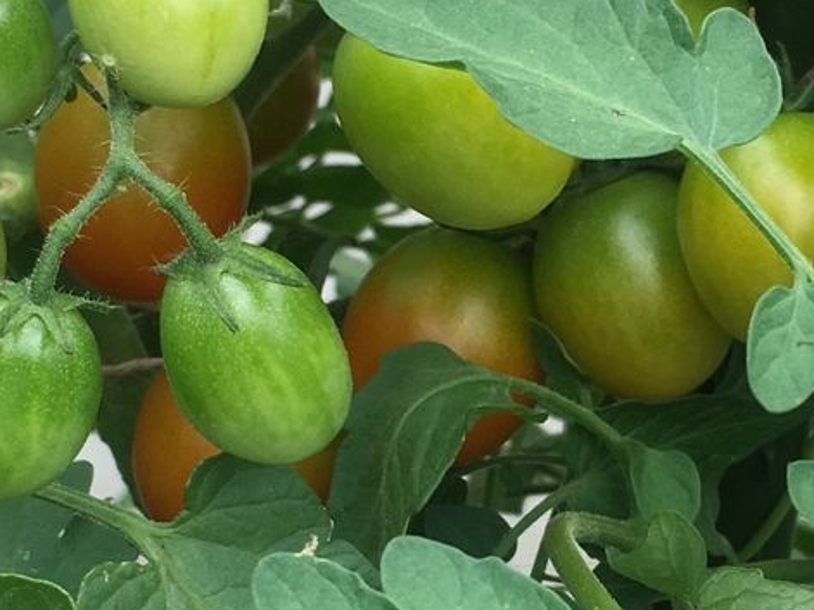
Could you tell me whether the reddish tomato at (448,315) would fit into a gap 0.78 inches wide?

No.

